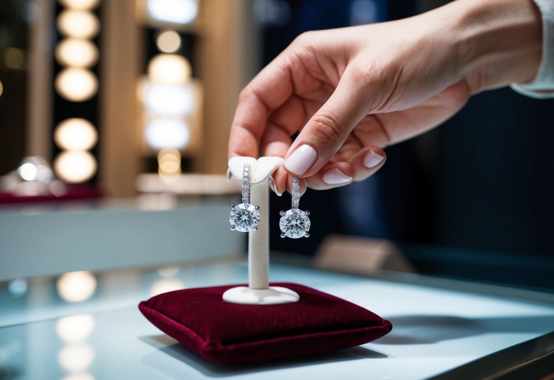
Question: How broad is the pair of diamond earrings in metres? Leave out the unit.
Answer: 0.045

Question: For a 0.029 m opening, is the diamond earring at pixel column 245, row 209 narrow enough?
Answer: yes

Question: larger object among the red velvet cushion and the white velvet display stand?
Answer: red velvet cushion

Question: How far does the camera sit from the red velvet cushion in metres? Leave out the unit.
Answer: 0.417

